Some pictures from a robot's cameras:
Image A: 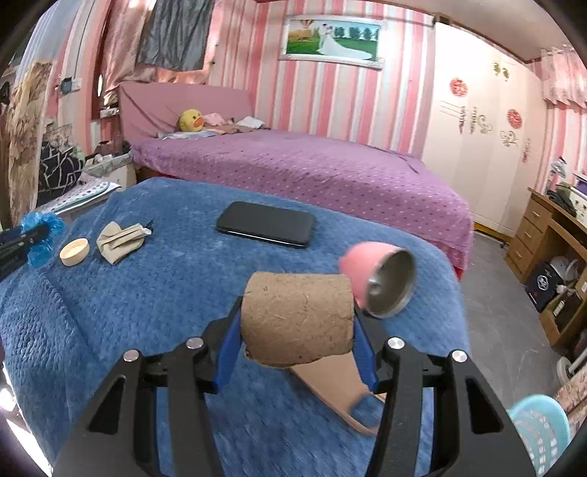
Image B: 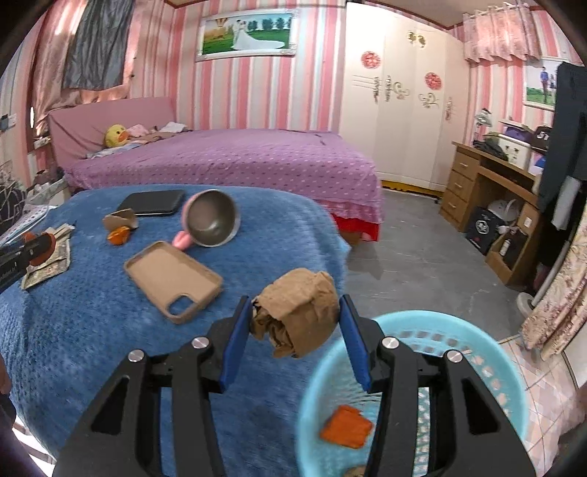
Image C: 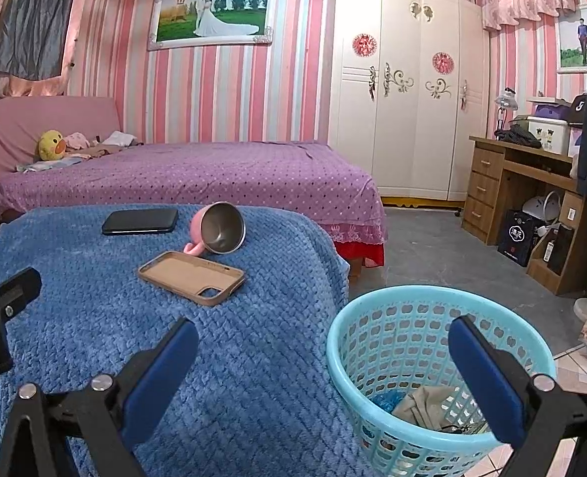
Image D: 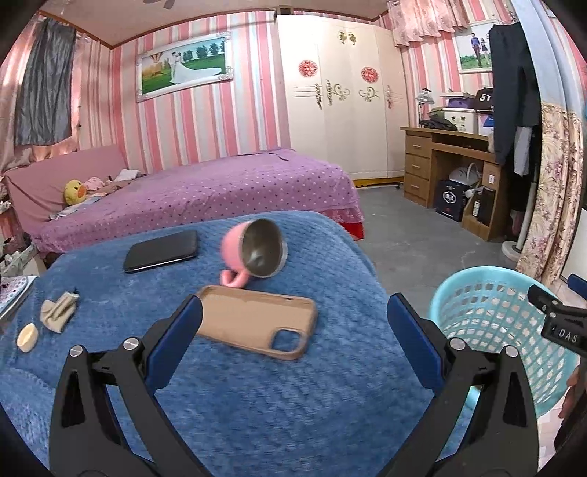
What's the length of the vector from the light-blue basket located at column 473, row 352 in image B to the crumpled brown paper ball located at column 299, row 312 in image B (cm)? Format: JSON {"result_cm": 25.2}
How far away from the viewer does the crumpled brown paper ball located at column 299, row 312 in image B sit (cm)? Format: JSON {"result_cm": 10.3}
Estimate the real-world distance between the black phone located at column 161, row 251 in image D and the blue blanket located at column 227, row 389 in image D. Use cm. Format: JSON {"result_cm": 28.8}
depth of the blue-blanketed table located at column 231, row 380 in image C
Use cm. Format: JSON {"result_cm": 23.7}
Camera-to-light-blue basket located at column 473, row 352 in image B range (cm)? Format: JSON {"result_cm": 18.4}
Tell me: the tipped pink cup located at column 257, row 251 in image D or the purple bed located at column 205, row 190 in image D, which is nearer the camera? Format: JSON {"result": "tipped pink cup"}
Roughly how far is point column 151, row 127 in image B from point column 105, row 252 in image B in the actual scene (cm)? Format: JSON {"result_cm": 264.5}
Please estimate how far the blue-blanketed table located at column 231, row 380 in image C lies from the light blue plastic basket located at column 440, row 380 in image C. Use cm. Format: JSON {"result_cm": 32.3}
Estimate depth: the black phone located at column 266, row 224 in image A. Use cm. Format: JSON {"result_cm": 35.2}
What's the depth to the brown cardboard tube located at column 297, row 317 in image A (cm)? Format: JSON {"result_cm": 9.8}
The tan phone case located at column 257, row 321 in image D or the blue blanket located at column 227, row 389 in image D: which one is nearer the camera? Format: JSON {"result": "blue blanket"}
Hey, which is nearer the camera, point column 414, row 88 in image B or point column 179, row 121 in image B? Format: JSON {"result": "point column 414, row 88 in image B"}
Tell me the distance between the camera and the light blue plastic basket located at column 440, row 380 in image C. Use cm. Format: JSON {"result_cm": 38.6}
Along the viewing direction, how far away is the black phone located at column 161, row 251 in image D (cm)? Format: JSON {"result_cm": 35.7}
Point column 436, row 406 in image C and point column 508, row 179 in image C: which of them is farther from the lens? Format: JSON {"result": "point column 508, row 179 in image C"}
